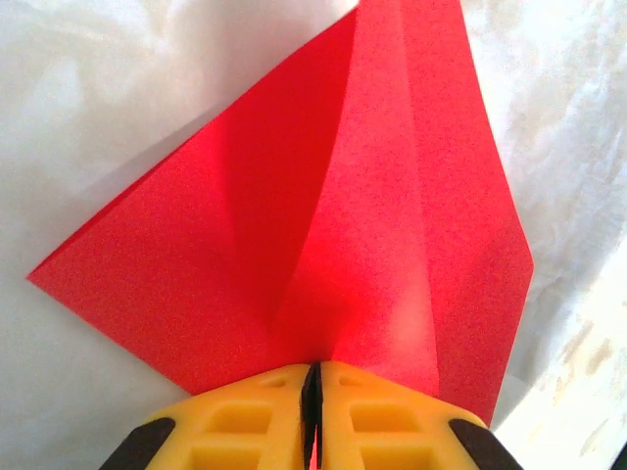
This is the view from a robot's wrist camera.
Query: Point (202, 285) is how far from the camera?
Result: 3 in
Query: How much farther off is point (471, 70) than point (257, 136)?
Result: 1 in
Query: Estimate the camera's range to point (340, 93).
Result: 3 in
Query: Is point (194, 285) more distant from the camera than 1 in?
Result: yes
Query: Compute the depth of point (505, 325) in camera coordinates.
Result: 5 in
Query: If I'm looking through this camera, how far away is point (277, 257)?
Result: 3 in
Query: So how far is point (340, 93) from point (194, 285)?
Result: 2 in
